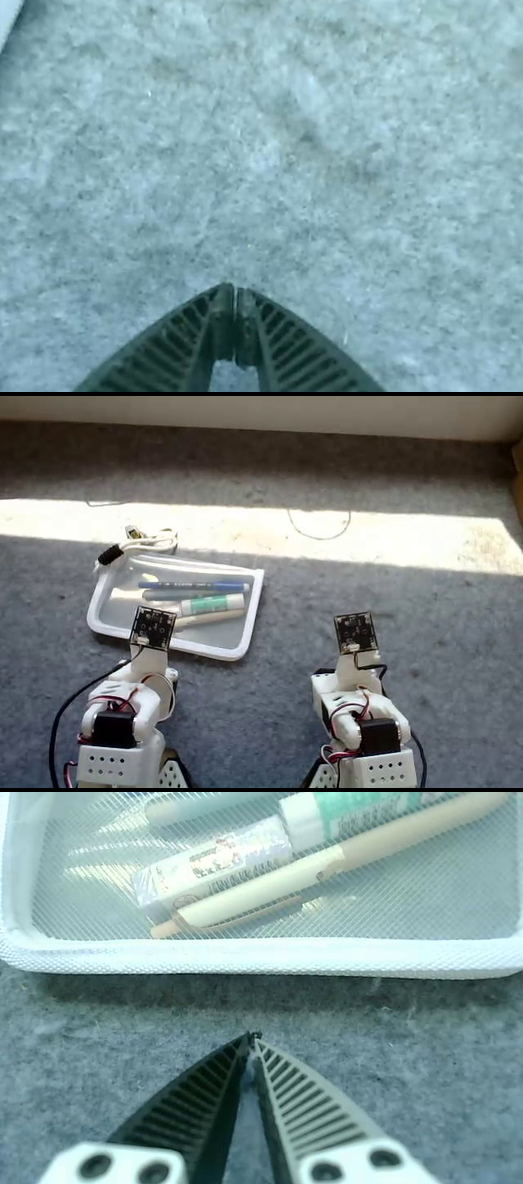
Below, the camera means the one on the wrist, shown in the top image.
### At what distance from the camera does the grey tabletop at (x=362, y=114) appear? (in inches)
5.7 inches

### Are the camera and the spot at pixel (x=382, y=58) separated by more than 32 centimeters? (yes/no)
no

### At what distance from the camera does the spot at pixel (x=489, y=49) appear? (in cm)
14.6 centimeters

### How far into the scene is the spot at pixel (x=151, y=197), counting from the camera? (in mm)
141 millimeters

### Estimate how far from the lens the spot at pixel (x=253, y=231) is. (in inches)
5.4 inches

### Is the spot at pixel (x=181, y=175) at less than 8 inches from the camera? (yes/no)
yes

